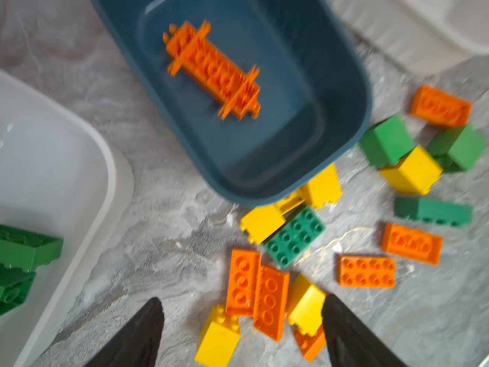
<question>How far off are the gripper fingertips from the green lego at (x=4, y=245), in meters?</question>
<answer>About 0.225m</answer>
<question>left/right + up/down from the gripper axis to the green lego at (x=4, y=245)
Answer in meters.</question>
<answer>Left by 0.207m and down by 0.034m</answer>
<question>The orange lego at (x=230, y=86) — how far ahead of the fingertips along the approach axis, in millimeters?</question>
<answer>About 172mm</answer>
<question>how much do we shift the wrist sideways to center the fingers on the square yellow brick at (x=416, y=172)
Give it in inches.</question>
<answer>Right by 7.4in</answer>
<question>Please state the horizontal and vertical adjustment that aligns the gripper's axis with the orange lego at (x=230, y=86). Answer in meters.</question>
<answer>Left by 0.009m and up by 0.082m</answer>
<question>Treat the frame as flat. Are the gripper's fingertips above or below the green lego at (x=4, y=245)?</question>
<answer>Below</answer>
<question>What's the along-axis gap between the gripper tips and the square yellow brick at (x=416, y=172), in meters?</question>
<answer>About 0.138m</answer>
